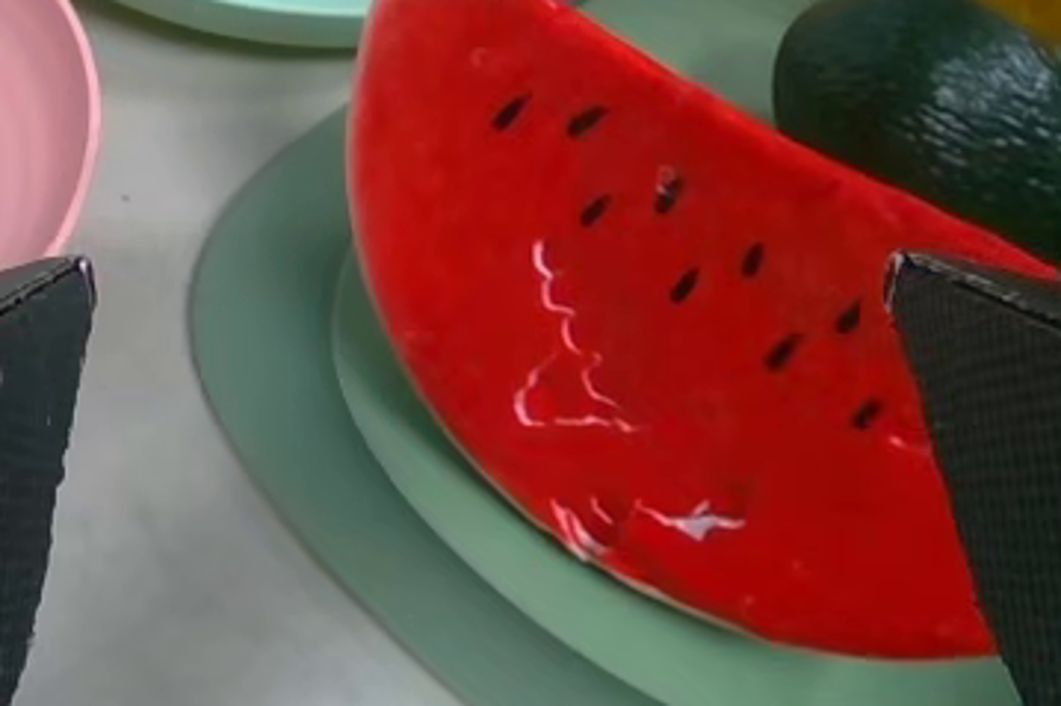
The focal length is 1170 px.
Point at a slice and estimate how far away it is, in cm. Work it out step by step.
Location: (628, 285)
Edges: (559, 538), (784, 139)
Apparent size = sqrt((784 - 559)^2 + (538 - 139)^2) = 458 px
Actual size ≈ 7.5 cm
Distance from the camera = focal length * actual size / apparent size = 1170 * 7.5 / 458 = 19.2 cm
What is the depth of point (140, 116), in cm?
25.8
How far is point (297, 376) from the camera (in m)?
0.216
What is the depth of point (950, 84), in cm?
23.7
